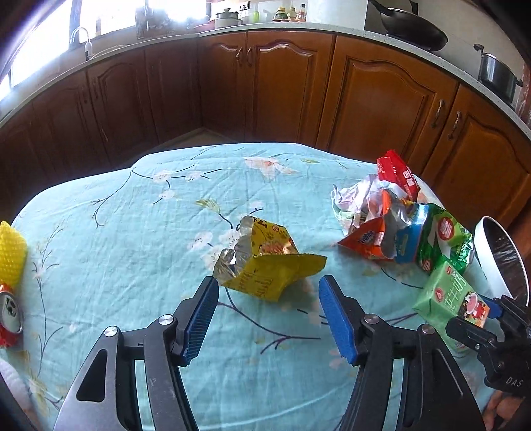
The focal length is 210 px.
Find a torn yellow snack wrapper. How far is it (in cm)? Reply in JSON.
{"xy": [265, 262], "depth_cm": 12.6}
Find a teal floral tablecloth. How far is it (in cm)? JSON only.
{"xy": [133, 232], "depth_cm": 17.9}
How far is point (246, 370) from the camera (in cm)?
11.5
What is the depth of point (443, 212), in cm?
16.5
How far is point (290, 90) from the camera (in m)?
0.73
